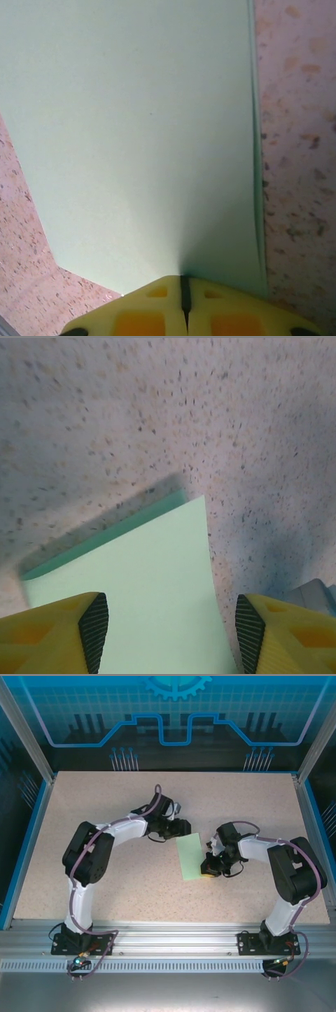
what is distance between the point at (201, 205) and the paper at (134, 121)
Measure in mm. Just the number.
26
what is distance between the point at (88, 229) and the point at (63, 292)
Measure in mm. Just the number.
64
what is distance between the point at (328, 259) and the point at (175, 309)
Measure in mm. Just the number.
33
what is distance between the point at (40, 24) and the point at (76, 142)
Measure in mm. Just the number.
33
Pick the nearer of the paper at (134, 121) and the point at (88, 229).
paper at (134, 121)
Could you estimate how far the point at (175, 309) is from the camera in mm? Just the number.
69
How much distance separates the camera from the point at (76, 142) in mm? Just the number.
98
Which sits in front relative to the camera, the point at (40, 24) or the point at (328, 259)?
point at (328, 259)
